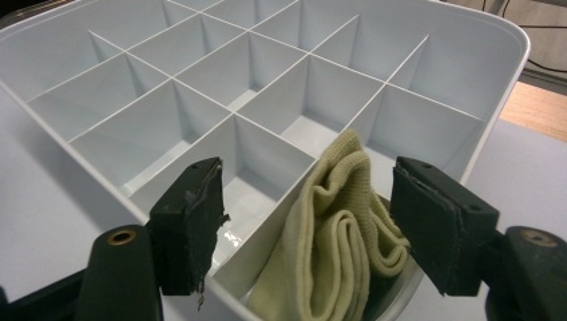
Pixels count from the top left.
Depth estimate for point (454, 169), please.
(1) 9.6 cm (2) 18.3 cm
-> (2) 18.3 cm
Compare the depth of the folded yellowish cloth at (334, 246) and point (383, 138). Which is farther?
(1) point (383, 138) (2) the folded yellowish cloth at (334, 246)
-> (1) point (383, 138)
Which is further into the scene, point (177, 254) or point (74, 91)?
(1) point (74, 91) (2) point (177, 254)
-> (1) point (74, 91)
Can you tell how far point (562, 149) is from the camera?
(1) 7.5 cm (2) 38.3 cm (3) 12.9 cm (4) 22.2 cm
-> (4) 22.2 cm
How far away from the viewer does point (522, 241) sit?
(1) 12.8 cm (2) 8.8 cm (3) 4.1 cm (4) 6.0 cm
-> (4) 6.0 cm
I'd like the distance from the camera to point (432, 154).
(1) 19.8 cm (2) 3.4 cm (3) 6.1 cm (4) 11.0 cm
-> (1) 19.8 cm
